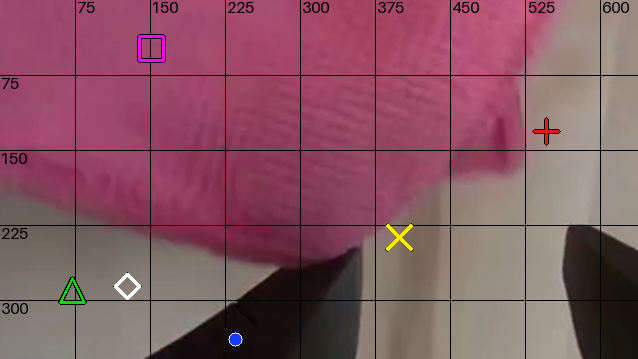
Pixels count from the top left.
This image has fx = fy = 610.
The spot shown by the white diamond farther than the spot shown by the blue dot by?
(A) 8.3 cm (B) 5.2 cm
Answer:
B
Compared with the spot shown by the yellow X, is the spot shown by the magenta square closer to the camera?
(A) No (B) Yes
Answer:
B
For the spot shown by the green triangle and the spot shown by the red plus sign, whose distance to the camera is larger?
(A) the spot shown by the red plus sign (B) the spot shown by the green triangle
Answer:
A
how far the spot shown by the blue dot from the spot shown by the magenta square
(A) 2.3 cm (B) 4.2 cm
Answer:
B
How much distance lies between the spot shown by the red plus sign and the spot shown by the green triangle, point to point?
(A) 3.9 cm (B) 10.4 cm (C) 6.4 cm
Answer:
B
